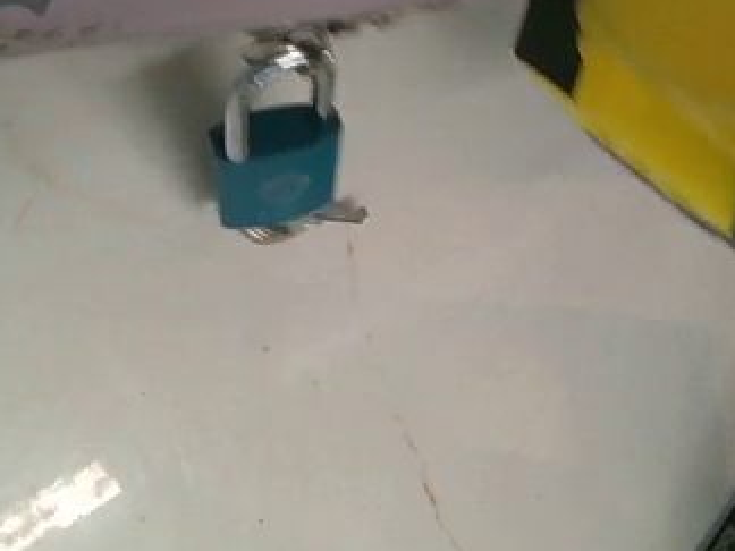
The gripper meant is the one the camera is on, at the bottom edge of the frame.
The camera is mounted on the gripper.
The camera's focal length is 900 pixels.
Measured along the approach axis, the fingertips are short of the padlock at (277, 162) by 87 mm.
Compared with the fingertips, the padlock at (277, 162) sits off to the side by 22 mm to the left.
